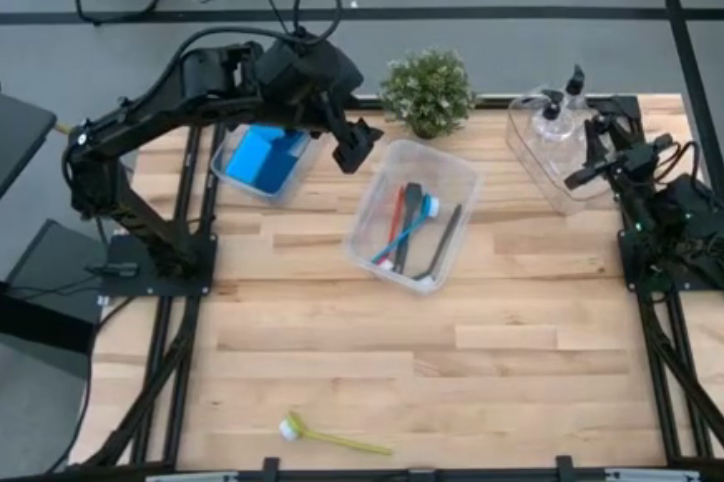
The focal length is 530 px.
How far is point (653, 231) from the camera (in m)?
0.846
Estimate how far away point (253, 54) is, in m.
0.582
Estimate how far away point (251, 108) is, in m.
0.570
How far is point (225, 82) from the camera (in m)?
0.560
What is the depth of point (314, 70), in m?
0.553
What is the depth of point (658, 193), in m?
0.810
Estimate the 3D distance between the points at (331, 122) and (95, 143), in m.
0.270
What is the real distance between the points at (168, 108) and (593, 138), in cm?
64.4
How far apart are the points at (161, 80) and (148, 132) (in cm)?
6.2
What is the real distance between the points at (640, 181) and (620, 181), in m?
0.062
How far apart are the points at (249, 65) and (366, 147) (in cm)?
16.2
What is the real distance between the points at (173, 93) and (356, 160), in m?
0.216
